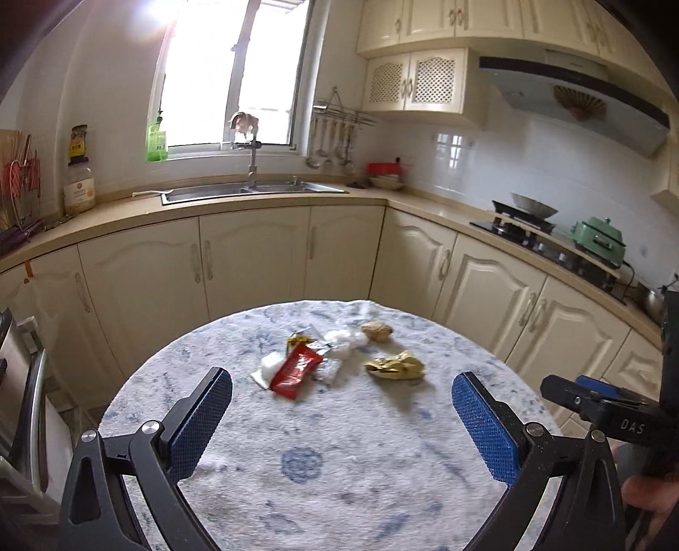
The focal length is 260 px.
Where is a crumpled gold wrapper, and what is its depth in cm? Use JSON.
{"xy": [395, 365], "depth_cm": 31.3}
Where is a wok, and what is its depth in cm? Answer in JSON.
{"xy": [535, 204], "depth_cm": 84.7}
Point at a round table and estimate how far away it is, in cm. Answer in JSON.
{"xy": [323, 462], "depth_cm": 21.2}
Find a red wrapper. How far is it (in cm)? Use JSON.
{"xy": [296, 370], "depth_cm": 29.9}
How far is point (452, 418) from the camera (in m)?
0.267
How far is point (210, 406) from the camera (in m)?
0.089
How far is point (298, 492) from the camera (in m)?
0.182
